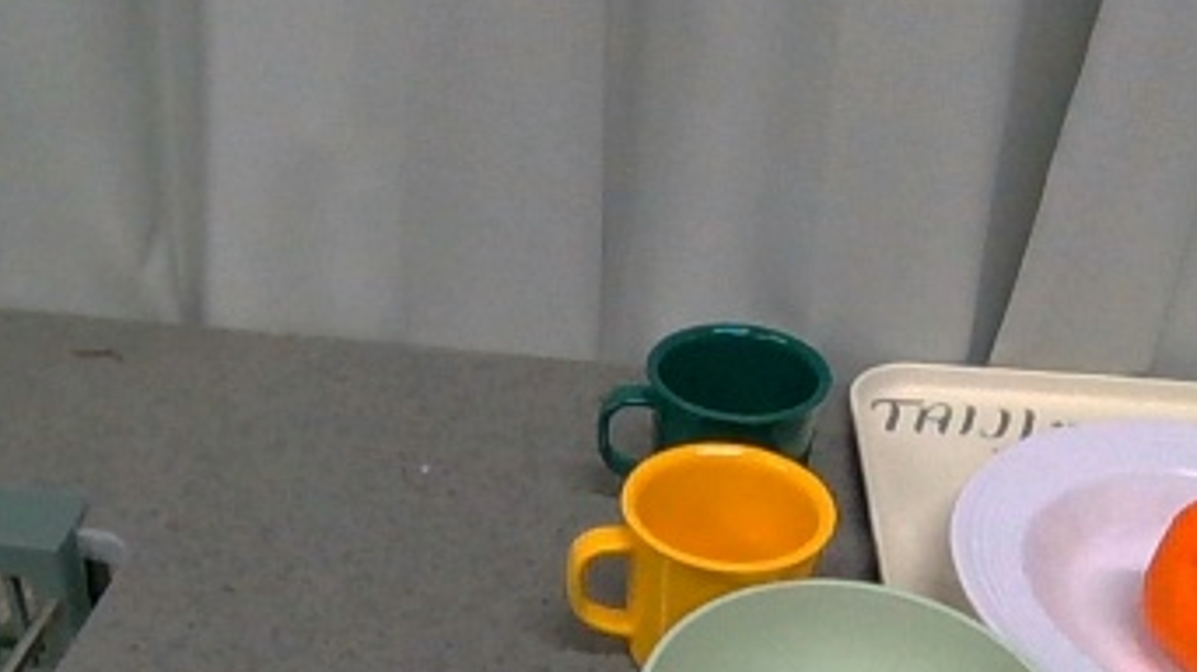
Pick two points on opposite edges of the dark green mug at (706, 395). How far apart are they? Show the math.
Real size ~ 9.4 cm
Edge pixels: (603, 403), (830, 386)
Size in the image = sqrt((830 - 603)**2 + (403 - 386)**2) = 228 px
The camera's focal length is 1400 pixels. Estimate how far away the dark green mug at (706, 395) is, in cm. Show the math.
Distance = focal length * real size / size in the image = 1400 * 9.4 / 228 = 57.7 cm
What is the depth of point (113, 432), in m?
0.650
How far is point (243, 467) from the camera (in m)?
0.628
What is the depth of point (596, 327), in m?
0.712
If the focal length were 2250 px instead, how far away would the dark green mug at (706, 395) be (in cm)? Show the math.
Distance = focal length * real size / size in the image = 2250 * 9.4 / 228 = 92.8 cm
